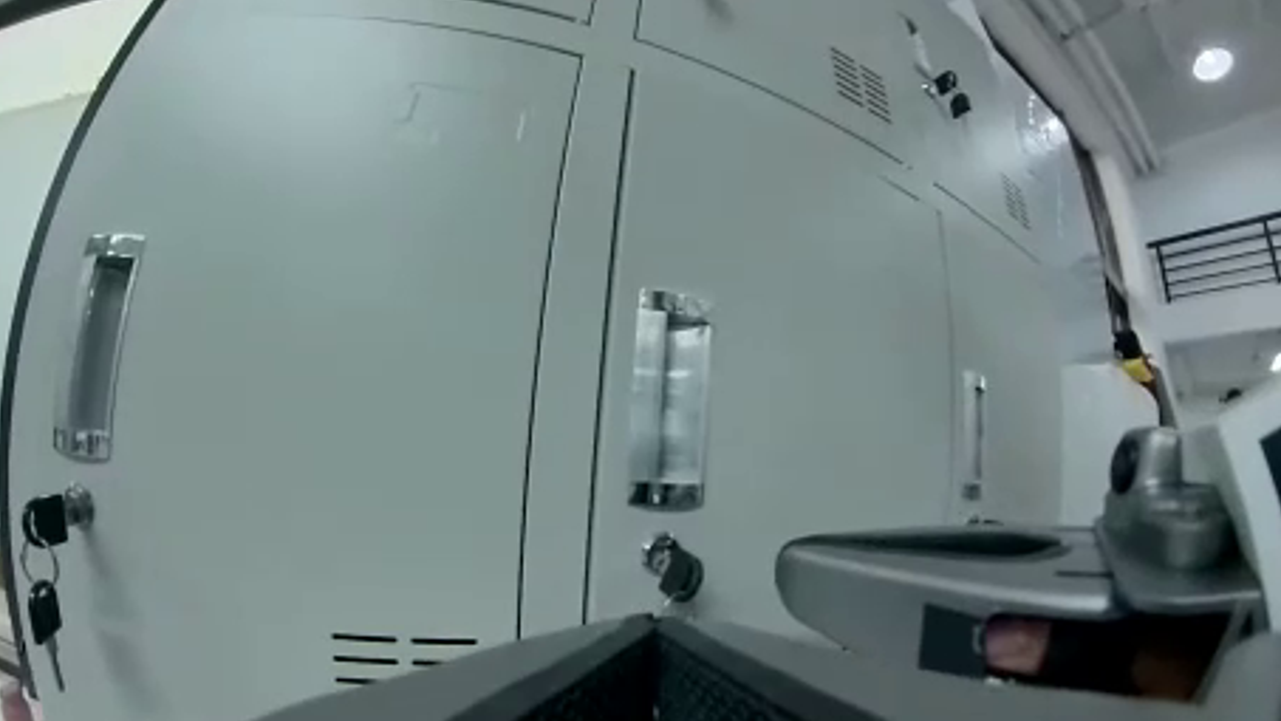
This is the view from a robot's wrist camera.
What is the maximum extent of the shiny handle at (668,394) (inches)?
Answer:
~4.4 in
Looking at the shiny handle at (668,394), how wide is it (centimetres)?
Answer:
~4.1 cm
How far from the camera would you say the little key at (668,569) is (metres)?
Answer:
~0.198 m
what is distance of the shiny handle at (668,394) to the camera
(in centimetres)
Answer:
~21.8 cm
